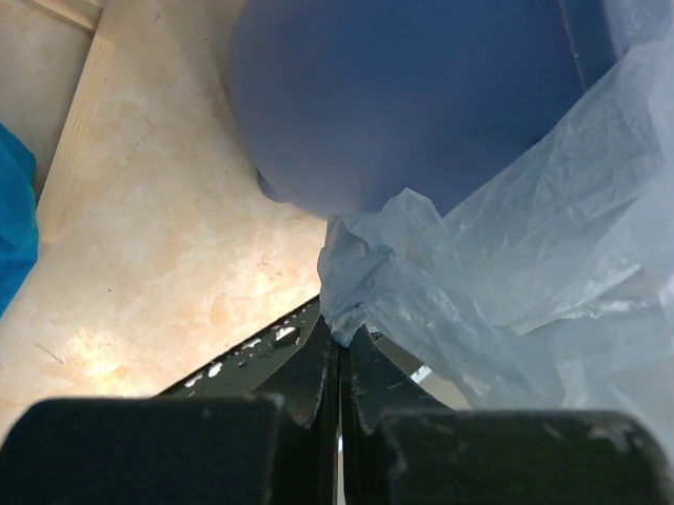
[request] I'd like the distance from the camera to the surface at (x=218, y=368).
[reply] 33.3 centimetres
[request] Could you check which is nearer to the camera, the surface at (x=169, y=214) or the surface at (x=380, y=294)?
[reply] the surface at (x=380, y=294)
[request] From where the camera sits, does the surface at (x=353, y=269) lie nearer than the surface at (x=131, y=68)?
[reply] yes
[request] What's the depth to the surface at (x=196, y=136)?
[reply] 32.0 centimetres
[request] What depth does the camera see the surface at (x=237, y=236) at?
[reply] 34.0 centimetres
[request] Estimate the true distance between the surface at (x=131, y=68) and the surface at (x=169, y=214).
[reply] 9.7 centimetres
